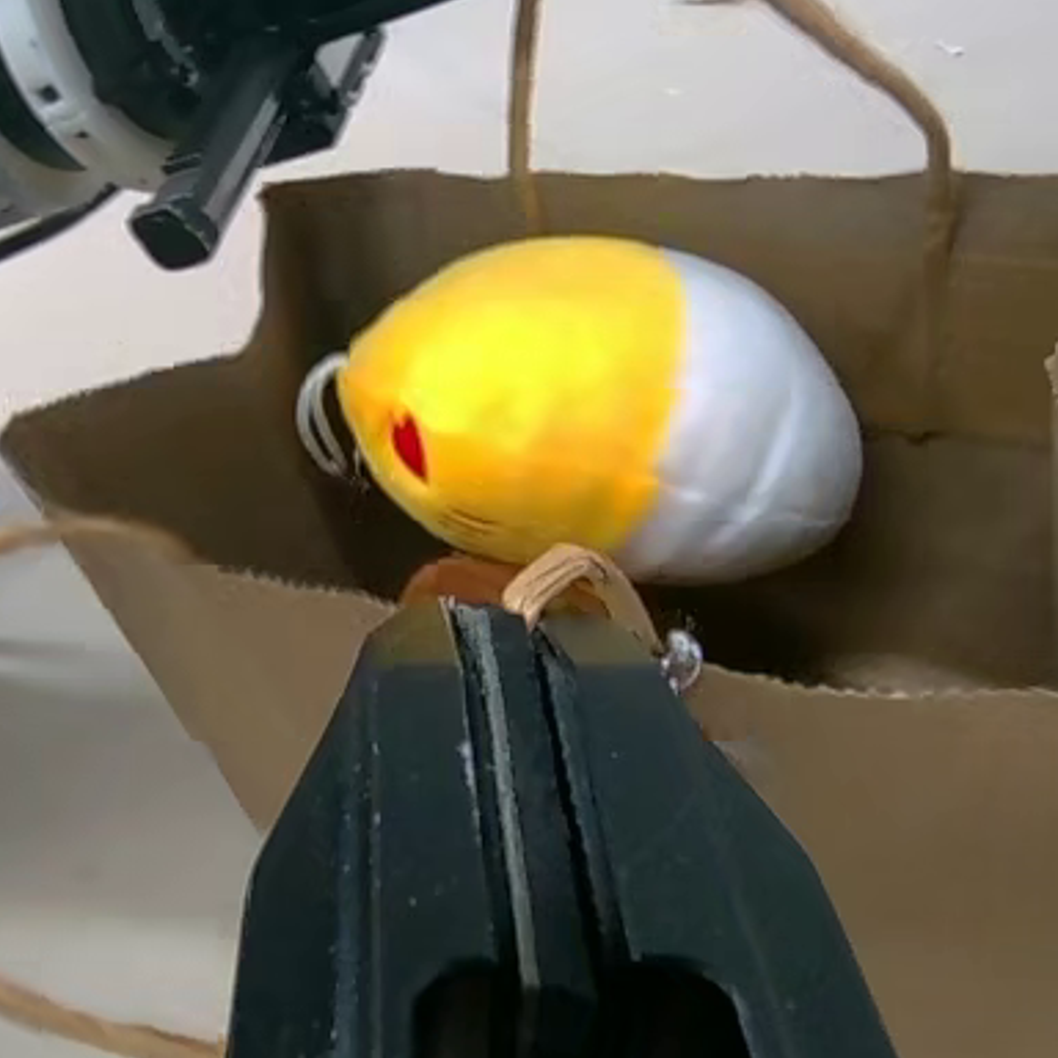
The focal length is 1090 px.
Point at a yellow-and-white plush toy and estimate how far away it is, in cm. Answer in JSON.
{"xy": [618, 398], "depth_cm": 19.1}
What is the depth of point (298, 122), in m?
0.202
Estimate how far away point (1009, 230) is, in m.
0.193
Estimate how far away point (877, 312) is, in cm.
21.2
